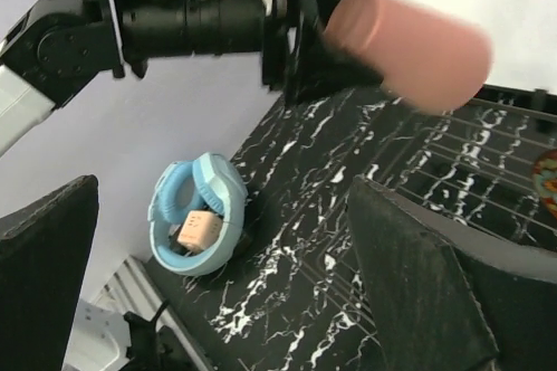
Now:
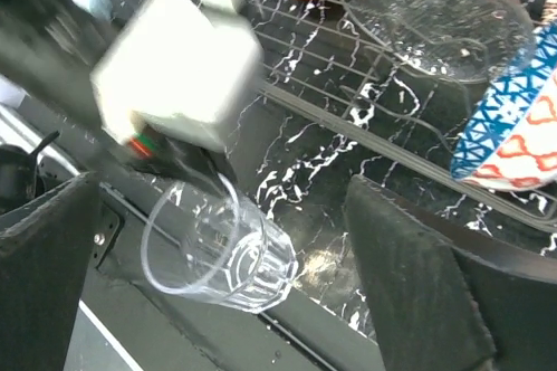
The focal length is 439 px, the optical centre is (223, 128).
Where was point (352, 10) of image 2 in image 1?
hidden
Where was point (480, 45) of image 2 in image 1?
out of view
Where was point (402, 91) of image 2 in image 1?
out of view
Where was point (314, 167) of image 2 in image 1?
out of view
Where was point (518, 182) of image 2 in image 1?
out of view
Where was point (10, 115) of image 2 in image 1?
[139, 272]
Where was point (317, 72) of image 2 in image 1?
hidden
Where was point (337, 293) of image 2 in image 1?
out of view
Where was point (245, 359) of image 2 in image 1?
out of view
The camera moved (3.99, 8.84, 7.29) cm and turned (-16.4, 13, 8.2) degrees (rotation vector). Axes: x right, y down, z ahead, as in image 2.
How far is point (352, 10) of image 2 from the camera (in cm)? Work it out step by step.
Same point in image 1: hidden, so can't triangulate
Depth: about 38.5 cm
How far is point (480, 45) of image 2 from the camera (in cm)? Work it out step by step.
Same point in image 1: out of view, so can't triangulate
Depth: about 31.7 cm
